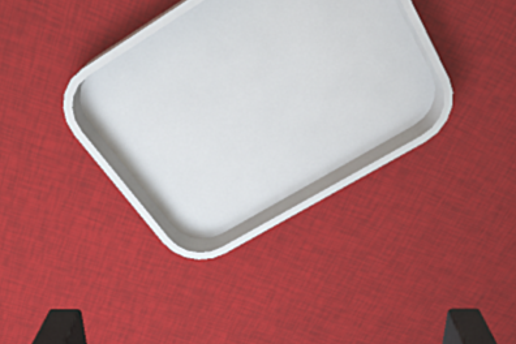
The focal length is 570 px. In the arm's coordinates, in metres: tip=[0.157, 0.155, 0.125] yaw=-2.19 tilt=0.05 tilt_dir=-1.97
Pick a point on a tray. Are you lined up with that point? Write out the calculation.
Tray: pixel (263, 89)
Where the gripper would land: (249, 97)
Error right in the picture ≈ 0.009 m
Error up in the picture ≈ 0.005 m
Picture right, in the arm's axes = (cos(yaw), sin(yaw)) = (cos(-2.19), sin(-2.19)) = (-0.580, -0.814)
Picture up, in the arm's axes = (-sin(yaw), cos(yaw)) = (0.814, -0.580)
Move = error right × picture right + error up × picture up = 0.009 × (-0.580, -0.814) + 0.005 × (0.814, -0.580) = (-0.001, -0.010) m
Goal = tip + move = (0.157, 0.155) + (-0.001, -0.010) = (0.156, 0.145) m
Distance to move = √((-0.001)² + (-0.010)²) = 0.010 m
Lined up (within 0.02 m)? 0.010 < 0.02, so yes
